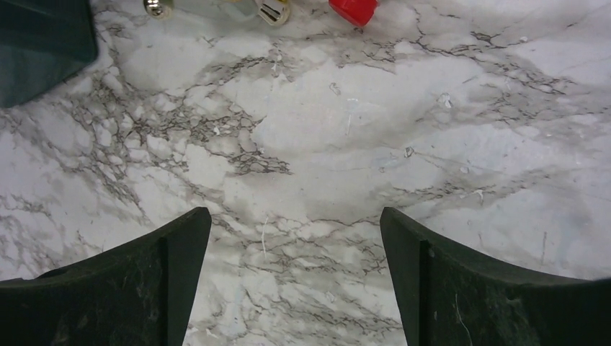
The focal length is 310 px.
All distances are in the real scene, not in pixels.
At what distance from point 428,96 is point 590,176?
11.4 centimetres

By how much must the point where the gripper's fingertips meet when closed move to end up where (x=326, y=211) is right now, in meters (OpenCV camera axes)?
(0.023, 0.014, 0.125)

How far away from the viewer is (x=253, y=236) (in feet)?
1.008

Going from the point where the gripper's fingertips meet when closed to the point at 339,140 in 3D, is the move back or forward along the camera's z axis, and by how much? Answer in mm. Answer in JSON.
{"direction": "forward", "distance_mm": 114}

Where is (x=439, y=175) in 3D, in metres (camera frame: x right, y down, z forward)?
(0.099, 0.000, 0.235)

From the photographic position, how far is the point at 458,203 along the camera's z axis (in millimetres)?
231

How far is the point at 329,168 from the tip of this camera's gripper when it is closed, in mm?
125

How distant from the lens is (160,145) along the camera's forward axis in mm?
345

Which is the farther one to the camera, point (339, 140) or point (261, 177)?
point (261, 177)

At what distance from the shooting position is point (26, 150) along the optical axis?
45.4 centimetres

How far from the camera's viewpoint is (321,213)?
0.906 feet

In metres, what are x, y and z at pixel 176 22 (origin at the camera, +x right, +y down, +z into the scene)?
(-0.136, -0.157, 0.319)

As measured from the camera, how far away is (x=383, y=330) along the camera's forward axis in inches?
10.40

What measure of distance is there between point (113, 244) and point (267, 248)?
0.230 meters

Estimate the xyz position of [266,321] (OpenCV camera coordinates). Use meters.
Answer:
(-0.042, 0.147, 0.312)

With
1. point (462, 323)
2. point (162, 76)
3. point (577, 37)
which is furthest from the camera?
point (162, 76)

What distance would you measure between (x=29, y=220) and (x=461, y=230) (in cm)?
58.9

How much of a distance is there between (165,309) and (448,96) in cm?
21.9

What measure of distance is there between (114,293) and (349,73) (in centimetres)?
22.6

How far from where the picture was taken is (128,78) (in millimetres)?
355

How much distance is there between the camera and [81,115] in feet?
1.296

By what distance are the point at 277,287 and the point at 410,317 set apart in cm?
20.5

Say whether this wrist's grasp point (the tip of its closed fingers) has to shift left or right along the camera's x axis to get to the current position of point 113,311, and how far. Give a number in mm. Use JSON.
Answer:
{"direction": "left", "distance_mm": 40}

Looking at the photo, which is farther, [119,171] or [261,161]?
[119,171]

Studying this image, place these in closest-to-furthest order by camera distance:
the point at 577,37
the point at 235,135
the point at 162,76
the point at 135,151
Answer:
the point at 577,37, the point at 235,135, the point at 162,76, the point at 135,151

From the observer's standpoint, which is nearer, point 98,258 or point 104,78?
point 98,258

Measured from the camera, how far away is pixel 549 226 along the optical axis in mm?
210
